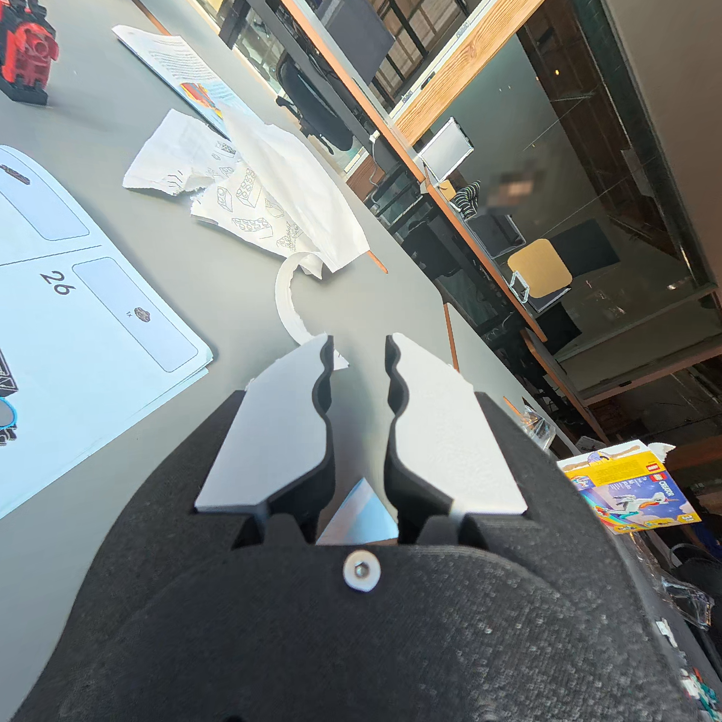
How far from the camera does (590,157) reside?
122.58 inches

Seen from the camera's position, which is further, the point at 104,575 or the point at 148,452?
the point at 148,452

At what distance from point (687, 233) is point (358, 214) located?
190.77 inches

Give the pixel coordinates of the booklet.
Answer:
(78, 312)

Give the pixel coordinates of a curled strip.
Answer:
(285,301)

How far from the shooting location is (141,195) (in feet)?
0.591

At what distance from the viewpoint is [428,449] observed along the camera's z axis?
0.075m

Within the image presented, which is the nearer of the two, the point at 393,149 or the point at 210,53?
the point at 210,53

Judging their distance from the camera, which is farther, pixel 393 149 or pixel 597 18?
pixel 597 18

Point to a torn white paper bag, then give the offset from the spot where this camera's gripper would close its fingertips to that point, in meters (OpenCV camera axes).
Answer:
(275, 192), offset (-0.060, -0.110, 0.073)

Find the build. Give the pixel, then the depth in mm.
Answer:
(25, 58), 144 mm

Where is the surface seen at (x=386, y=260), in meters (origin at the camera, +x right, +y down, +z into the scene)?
(0.038, -0.154, 0.466)

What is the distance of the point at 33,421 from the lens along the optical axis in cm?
9.7

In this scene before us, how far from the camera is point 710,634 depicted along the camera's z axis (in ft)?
2.223

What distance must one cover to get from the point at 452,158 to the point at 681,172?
280.3 centimetres

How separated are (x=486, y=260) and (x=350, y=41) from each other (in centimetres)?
164.1

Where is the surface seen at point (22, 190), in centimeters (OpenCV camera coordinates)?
(-12.9, -6.5, 11.5)

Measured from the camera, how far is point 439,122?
298.0 centimetres

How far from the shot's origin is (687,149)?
9.589ft

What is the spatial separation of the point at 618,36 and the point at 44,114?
4.242 m

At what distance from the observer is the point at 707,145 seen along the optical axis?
2.888m
